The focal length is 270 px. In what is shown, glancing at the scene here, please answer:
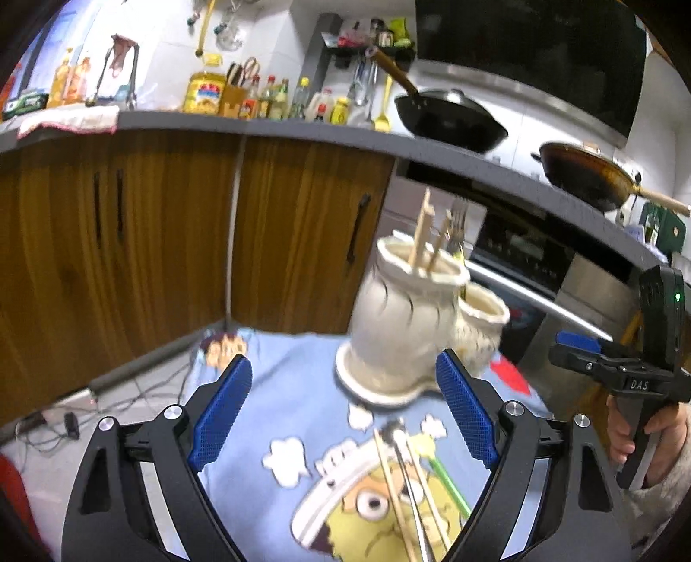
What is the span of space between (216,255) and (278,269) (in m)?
0.24

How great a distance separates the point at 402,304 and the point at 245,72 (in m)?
1.23

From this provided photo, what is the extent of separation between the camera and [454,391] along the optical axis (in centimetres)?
9.3

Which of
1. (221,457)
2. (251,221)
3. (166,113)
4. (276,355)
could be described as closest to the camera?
(221,457)

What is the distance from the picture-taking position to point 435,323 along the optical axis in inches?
7.90

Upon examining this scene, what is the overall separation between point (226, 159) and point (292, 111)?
44.9cm

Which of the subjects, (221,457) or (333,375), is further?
(333,375)

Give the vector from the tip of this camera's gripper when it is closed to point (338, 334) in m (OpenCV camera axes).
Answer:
(-0.018, 0.089, 0.545)

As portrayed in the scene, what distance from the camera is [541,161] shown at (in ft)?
1.80

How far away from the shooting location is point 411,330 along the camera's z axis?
20.1 cm

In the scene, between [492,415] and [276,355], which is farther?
[276,355]

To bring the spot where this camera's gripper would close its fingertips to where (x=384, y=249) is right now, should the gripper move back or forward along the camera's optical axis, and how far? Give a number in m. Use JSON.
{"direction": "forward", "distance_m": 0.083}

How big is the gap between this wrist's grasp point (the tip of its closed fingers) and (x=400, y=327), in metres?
0.08

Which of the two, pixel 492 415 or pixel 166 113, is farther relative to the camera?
pixel 166 113

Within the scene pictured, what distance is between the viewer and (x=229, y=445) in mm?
171

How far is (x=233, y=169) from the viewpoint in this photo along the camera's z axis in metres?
0.69

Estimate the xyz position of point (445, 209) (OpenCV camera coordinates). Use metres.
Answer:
(0.185, -0.142, 0.455)

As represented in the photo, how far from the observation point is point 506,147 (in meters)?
0.76

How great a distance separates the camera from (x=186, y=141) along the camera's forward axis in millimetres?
513

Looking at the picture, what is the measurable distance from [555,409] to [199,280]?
1.04m

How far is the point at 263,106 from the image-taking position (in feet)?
2.69

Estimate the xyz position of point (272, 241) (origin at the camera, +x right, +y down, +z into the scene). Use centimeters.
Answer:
(-20.0, -12.0, 70.3)

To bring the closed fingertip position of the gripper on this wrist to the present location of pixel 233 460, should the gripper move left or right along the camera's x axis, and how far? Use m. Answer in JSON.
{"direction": "left", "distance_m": 0.086}

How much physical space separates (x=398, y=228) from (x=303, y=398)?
382 millimetres

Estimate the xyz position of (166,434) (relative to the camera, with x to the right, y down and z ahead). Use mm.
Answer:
(-52, 43, 54)

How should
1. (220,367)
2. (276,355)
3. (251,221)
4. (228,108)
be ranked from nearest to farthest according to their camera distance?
(220,367) < (276,355) < (251,221) < (228,108)

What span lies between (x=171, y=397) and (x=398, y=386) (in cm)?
76.6
